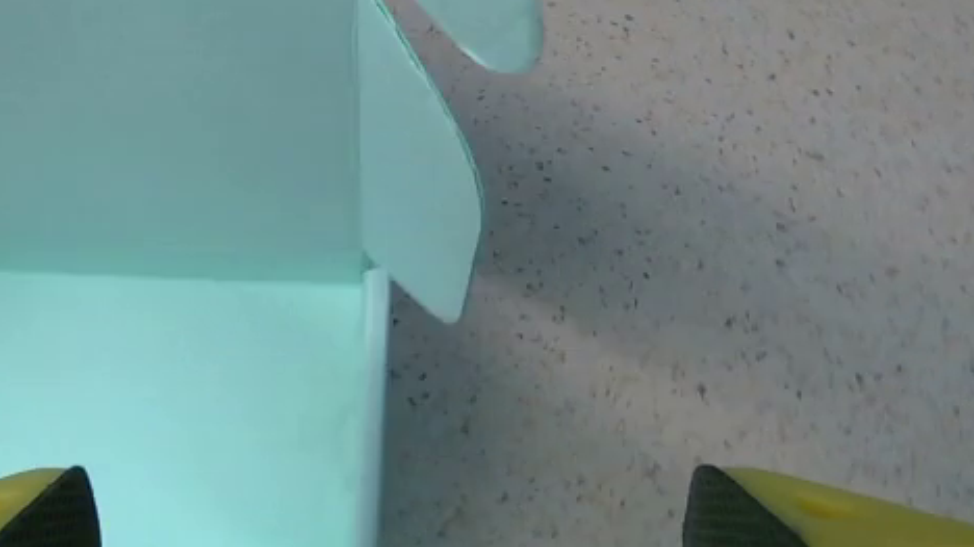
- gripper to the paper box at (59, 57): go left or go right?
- Left
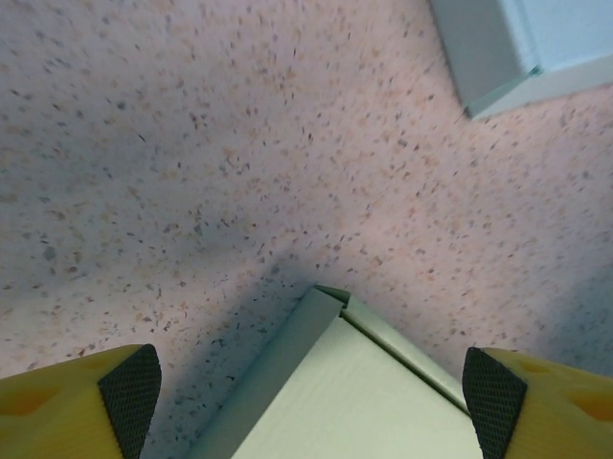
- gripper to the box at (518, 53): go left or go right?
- Right
